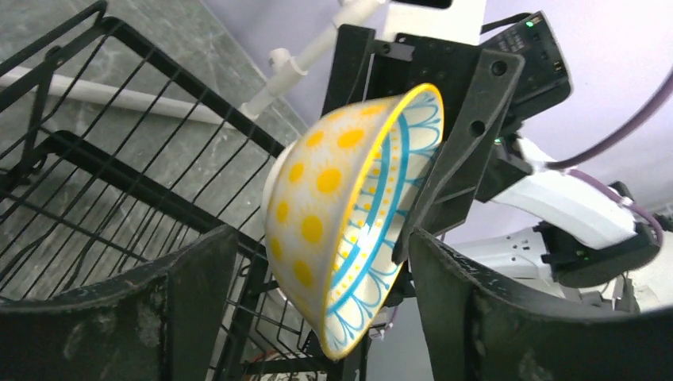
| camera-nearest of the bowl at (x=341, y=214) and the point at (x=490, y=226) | The bowl at (x=341, y=214). |
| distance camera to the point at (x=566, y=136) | 64.9 cm. |
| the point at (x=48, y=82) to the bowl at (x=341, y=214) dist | 23.9 cm. |
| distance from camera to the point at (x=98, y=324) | 6.3 cm. |
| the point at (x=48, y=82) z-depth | 22.1 cm. |
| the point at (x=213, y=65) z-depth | 63.5 cm. |
